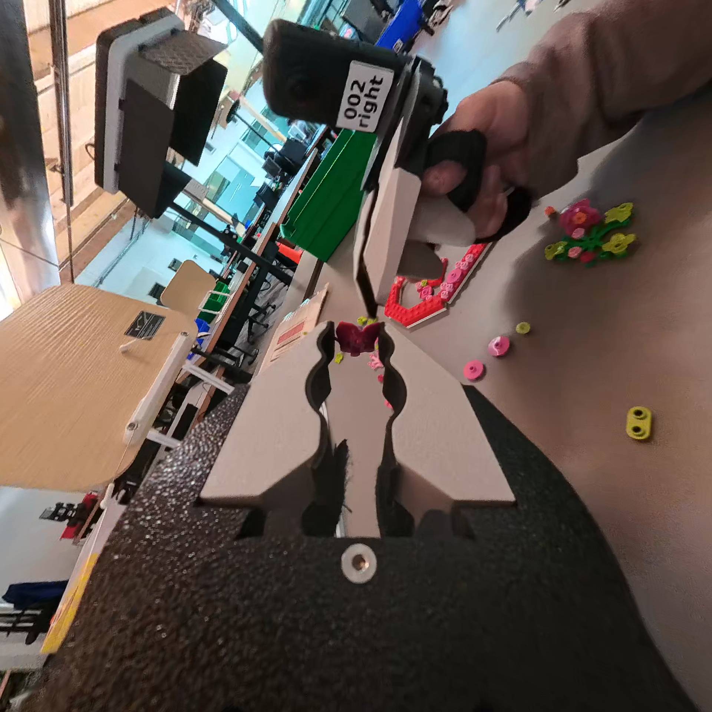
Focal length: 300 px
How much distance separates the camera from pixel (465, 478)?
Looks like 6.7 centimeters.
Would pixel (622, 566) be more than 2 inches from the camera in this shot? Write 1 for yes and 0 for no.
1
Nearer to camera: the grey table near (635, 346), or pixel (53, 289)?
It's the grey table near (635, 346).
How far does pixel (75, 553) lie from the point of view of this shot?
Estimated at 499.7 centimeters.
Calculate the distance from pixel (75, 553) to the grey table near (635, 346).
They're about 759.8 centimeters apart.
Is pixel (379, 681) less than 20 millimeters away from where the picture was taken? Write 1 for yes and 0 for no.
0
